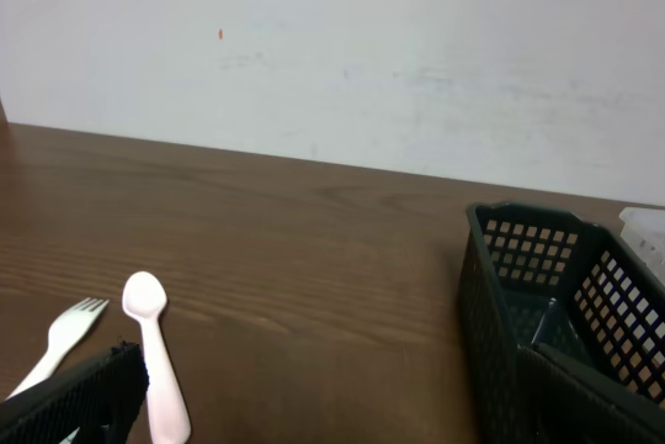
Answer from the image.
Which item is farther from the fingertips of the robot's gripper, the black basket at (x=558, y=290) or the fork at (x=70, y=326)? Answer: the black basket
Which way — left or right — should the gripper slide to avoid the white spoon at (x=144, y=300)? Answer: right
